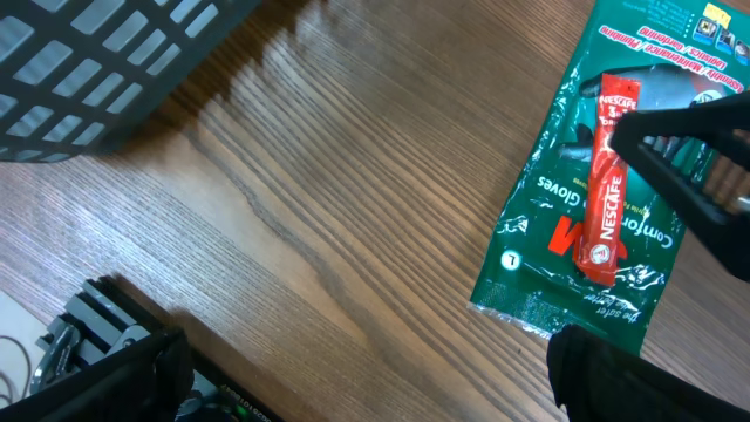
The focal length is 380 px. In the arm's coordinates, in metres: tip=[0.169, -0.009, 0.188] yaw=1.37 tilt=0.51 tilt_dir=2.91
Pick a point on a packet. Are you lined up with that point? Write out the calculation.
Packet: at (665, 45)
Where the gripper would land: (370, 268)
Error right in the picture: about 0.226 m
Error up in the picture: about 0.177 m
Picture right, in the arm's axes = (cos(yaw), sin(yaw)) = (cos(1.37), sin(1.37)) = (0.199, 0.980)
Picture up, in the arm's axes = (-sin(yaw), cos(yaw)) = (-0.980, 0.199)
Move = error right * picture right + error up * picture up = 0.226 * (0.199, 0.980) + 0.177 * (-0.980, 0.199) = (-0.128, 0.257) m
New position = tip + move = (0.169, -0.009) + (-0.128, 0.257) = (0.041, 0.248) m
Length of the move = sqrt((-0.128)^2 + 0.257^2) = 0.287 m
Lined up (within 0.02 m)? 0.287 >= 0.02, so no
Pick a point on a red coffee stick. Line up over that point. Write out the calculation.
Red coffee stick: at (598, 251)
Where the gripper would land: (370, 268)
Error right in the picture: about 0.169 m
Error up in the picture: about 0.017 m
Picture right, in the arm's axes = (cos(yaw), sin(yaw)) = (cos(1.37), sin(1.37)) = (0.199, 0.980)
Picture up, in the arm's axes = (-sin(yaw), cos(yaw)) = (-0.980, 0.199)
Move = error right * picture right + error up * picture up = 0.169 * (0.199, 0.980) + 0.017 * (-0.980, 0.199) = (0.017, 0.169) m
New position = tip + move = (0.169, -0.009) + (0.017, 0.169) = (0.186, 0.160) m
Length of the move = sqrt(0.017^2 + 0.169^2) = 0.170 m
Already lined up (within 0.02 m)? 0.170 >= 0.02, so no
